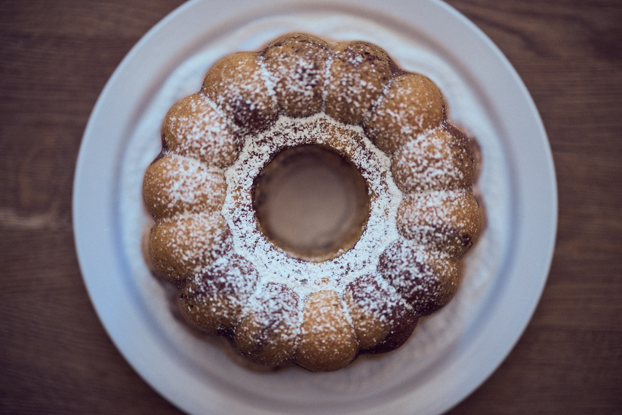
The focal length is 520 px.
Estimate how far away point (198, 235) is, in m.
0.285
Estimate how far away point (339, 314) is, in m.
0.287
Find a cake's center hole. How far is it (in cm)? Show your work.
Location: (311, 202)
Edge pixels: (269, 164), (356, 242)
Size in pixels = sqrt((356 - 269)^2 + (242 - 164)^2) = 117 px
True size ≈ 7.5 cm
Distance = focal length * true size / size in pixels = 520 * 7.5 / 117 = 33.3 cm
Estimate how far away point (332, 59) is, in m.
0.285
